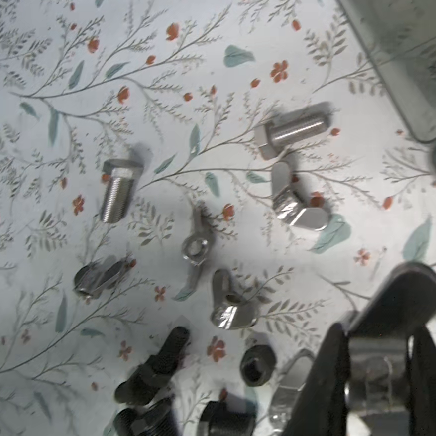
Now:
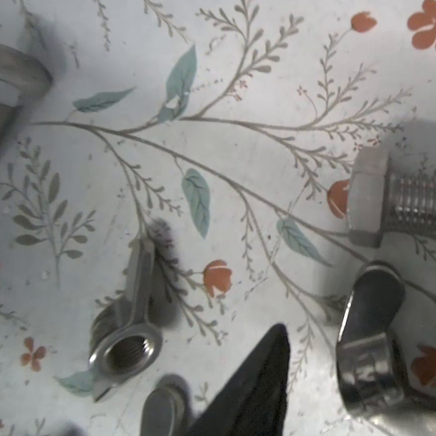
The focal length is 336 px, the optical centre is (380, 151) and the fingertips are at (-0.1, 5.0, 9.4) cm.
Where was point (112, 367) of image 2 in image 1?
[192, 256]
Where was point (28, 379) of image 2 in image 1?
[160, 306]
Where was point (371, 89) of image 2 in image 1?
[265, 106]
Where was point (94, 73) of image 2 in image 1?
[160, 155]
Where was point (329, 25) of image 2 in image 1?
[243, 90]
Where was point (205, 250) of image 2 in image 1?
[221, 202]
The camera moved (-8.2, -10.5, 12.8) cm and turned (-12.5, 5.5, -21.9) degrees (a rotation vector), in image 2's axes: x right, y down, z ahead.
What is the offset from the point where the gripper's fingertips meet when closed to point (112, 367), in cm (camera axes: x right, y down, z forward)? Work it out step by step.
In image 1: (192, 256)
Lens distortion: small
Without the rotation = (192, 256) rotated by (12.5, -5.5, 21.9) degrees = (139, 99)
Parallax in y = 99 - 367 = -268 px
Pixels from centre = 99 - 151 = -52 px
Depth = (focal length * move down - pixels from centre * move ahead) / parallax = (336 * (-10.5) - (-52) * 12.8) / (-268) = (-3528 - (-665.6)) / (-268) = -2862.4 / (-268) = 10.7 cm
Right of the camera ~ -8.6 cm
Down from the camera ~ 6.5 cm
From the fingertips = (right, down, depth) - fingertips = (-8.6, 6.5, 10.7) - (-0.1, 5.0, 9.4) = (-8.5, 1.5, 1.3) cm
Between the fingers? no
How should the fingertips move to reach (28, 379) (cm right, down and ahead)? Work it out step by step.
In image 1: (160, 306)
Lens distortion: small
Without the rotation = (160, 306) rotated by (12.5, -5.5, 21.9) degrees = (93, 135)
Parallax in y = 135 - 379 = -244 px
Pixels from centre = 135 - 151 = -16 px
Depth = (focal length * move down - pixels from centre * move ahead) / parallax = (336 * (-10.5) - (-16) * 12.8) / (-244) = (-3528 - (-204.8)) / (-244) = -3323.2 / (-244) = 13.6 cm
Right of the camera ~ -14.3 cm
Down from the camera ~ 8.7 cm
From the fingertips = (right, down, depth) - fingertips = (-14.3, 8.7, 13.6) - (-0.1, 5.0, 9.4) = (-14.2, 3.7, 4.2) cm
Between the fingers? no
